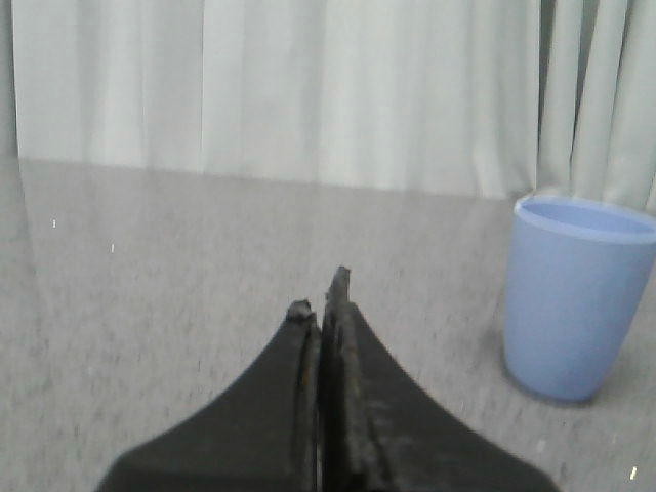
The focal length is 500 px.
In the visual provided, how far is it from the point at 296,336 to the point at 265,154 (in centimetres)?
70.1

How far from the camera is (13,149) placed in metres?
0.80

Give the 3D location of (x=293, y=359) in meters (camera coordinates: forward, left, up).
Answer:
(0.089, 0.006, -0.024)

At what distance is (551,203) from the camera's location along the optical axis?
1.058ft

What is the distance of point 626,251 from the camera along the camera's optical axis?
0.838 feet

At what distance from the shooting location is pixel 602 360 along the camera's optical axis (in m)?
0.29

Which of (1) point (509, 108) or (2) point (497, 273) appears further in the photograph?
(1) point (509, 108)

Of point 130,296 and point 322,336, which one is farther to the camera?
point 130,296

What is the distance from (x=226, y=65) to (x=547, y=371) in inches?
24.18

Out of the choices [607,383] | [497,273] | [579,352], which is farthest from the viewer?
[497,273]

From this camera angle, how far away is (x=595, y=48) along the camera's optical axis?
730mm

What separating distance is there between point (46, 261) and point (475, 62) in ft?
2.02

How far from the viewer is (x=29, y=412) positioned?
25.5 cm

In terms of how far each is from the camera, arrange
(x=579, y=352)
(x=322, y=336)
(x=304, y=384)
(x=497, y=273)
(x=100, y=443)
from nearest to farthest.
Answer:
(x=304, y=384) → (x=322, y=336) → (x=100, y=443) → (x=579, y=352) → (x=497, y=273)

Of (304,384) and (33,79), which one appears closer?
(304,384)

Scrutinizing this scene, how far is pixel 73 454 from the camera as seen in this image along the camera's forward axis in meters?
0.23

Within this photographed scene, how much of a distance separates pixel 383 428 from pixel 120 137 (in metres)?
0.81

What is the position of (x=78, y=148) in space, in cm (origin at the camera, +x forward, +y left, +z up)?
(79.7, 39.4, 11.8)

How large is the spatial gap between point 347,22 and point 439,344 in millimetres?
543

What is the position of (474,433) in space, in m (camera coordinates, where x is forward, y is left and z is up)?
(0.069, -0.020, -0.029)

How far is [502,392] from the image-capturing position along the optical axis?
0.30 meters

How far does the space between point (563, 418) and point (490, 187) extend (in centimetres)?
55.4

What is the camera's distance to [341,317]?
0.11 metres
